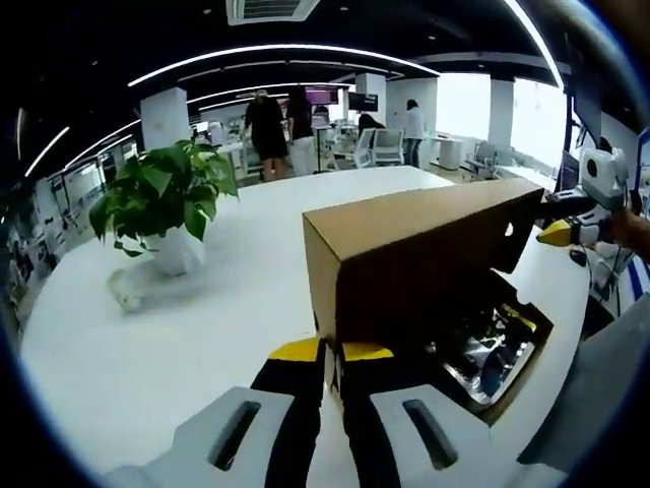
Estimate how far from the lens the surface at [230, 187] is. Somewhere near 18.3 in.
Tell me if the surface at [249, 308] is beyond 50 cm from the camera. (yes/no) No
